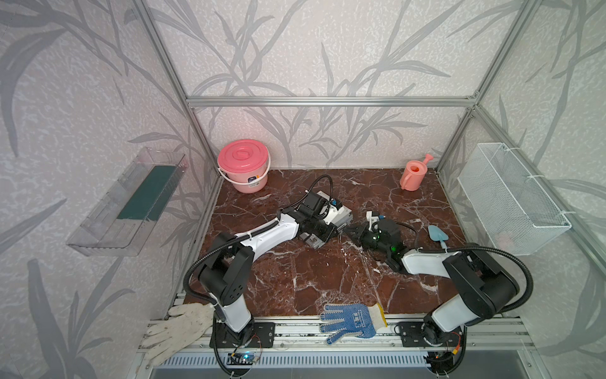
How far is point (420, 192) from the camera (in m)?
1.145
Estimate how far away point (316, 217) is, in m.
0.782
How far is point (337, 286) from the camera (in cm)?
85.6
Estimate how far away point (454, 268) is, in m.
0.476
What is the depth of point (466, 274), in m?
0.471
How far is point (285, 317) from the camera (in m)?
0.799
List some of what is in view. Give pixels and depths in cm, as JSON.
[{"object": "blue dotted work glove", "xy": [357, 320], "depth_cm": 77.7}]
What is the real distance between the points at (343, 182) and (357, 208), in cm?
16.7
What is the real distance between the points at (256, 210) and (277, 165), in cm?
30.3
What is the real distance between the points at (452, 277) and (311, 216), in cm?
38.8
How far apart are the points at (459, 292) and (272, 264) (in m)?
0.636
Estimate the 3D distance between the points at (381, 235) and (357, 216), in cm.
32.0
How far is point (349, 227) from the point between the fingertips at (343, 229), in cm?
3.0
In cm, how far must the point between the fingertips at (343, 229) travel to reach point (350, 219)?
6.8
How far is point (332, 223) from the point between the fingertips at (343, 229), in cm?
10.2
